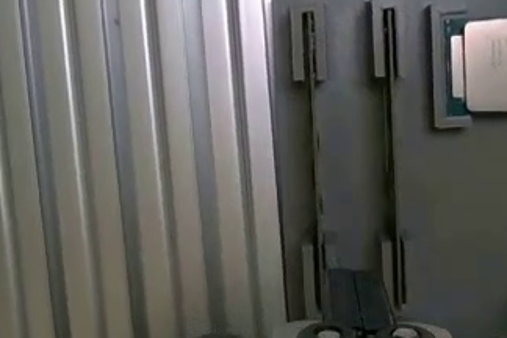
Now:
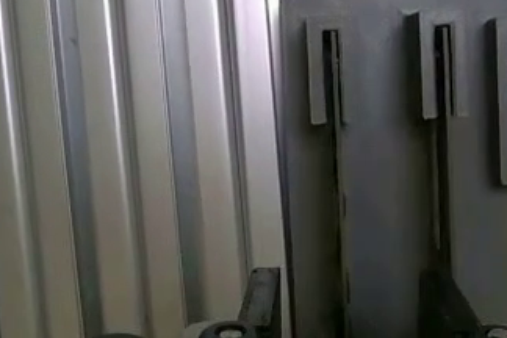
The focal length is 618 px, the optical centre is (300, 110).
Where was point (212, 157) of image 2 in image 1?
[220, 108]
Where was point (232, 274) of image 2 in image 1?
[235, 197]
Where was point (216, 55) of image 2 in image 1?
[224, 31]
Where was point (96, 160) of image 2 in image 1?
[133, 110]
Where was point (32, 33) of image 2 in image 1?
[85, 15]
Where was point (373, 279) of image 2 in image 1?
[341, 199]
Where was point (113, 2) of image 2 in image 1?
out of view
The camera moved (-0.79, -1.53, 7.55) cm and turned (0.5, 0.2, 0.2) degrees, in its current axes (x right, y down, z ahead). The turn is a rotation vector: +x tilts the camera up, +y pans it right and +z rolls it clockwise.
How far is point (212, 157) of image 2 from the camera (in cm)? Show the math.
Match in image 1: (220, 108)
Lens distortion: small
Corrected for the turn = (220, 108) rotated by (-0.5, -0.2, -0.2) degrees = (218, 114)
Disparity in y = 114 - 157 = -43 px
Pixels from centre = 114 - 110 = 4 px
Depth = (focal length * move down - pixels from centre * move ahead) / disparity = (618 * (-1.53) - 4 * 7.55) / (-43) = (-945.54 - 30.2) / (-43) = -975.74 / (-43) = 22.7 cm
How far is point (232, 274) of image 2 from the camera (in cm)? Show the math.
Match in image 1: (235, 197)
Lens distortion: small
Corrected for the turn = (235, 197) rotated by (-0.5, -0.2, -0.2) degrees = (233, 203)
Disparity in y = 203 - 274 = -71 px
Pixels from centre = 203 - 110 = 93 px
Depth = (focal length * move down - pixels from centre * move ahead) / disparity = (618 * (-1.53) - 93 * 7.55) / (-71) = (-945.54 - 702.15) / (-71) = -1647.69 / (-71) = 23.2 cm
